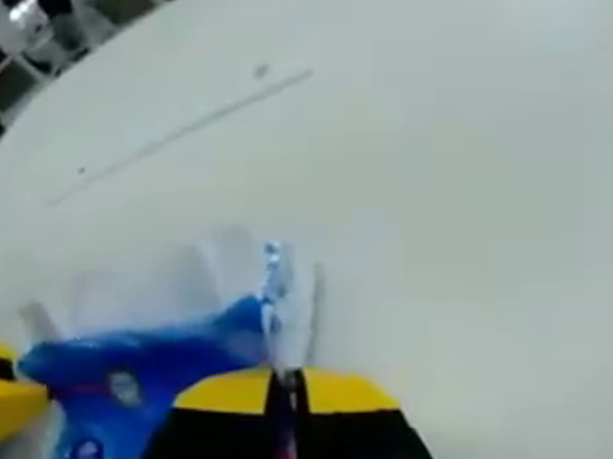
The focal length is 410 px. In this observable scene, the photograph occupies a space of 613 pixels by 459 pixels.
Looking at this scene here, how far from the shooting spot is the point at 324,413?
8.9cm

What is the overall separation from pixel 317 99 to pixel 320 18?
0.135m

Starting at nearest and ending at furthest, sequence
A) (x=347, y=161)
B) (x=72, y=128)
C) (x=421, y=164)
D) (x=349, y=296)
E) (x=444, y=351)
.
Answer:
1. (x=444, y=351)
2. (x=349, y=296)
3. (x=421, y=164)
4. (x=347, y=161)
5. (x=72, y=128)

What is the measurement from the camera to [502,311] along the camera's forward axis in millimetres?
129

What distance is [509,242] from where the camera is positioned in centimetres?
14.3

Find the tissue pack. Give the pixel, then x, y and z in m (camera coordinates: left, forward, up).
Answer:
(155, 365), at (0.055, 0.141, -0.052)

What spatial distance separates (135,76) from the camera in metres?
0.476

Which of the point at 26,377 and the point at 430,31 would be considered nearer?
the point at 26,377

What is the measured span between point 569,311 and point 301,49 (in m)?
0.278

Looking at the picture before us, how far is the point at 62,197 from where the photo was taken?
1.129ft

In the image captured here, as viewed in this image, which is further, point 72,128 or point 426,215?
point 72,128

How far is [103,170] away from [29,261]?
107 mm

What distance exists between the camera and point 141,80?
0.451 m

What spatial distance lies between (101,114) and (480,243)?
0.461 m

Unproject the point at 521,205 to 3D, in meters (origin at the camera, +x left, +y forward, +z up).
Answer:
(-0.087, 0.149, 0.008)

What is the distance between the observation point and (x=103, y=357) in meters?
0.144

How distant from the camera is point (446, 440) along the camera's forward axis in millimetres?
112

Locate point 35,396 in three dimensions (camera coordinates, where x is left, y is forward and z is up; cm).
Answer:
(11.3, 13.7, -7.5)
